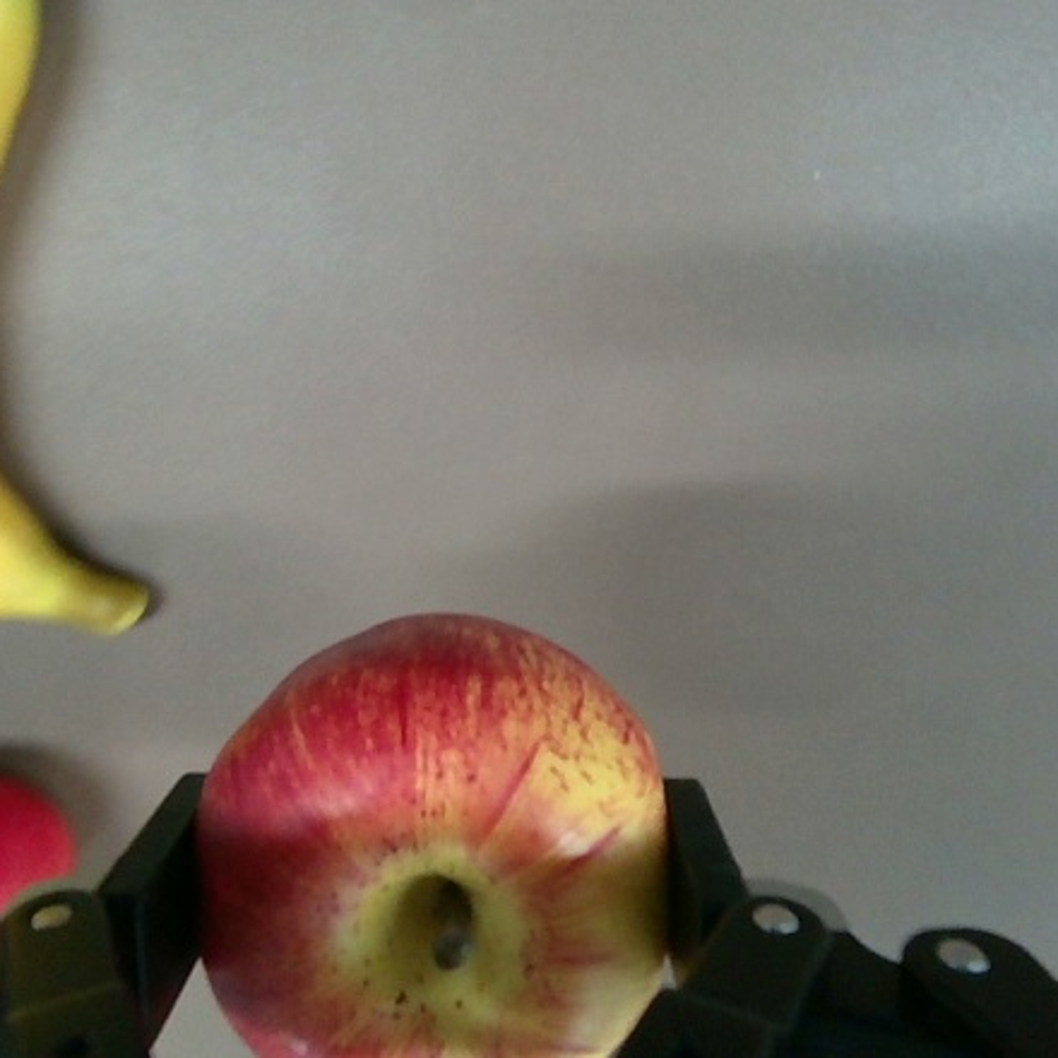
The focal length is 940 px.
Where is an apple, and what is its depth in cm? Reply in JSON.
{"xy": [434, 816], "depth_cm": 12.3}
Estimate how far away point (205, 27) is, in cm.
25.4
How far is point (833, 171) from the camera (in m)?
0.260
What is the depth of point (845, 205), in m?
0.262
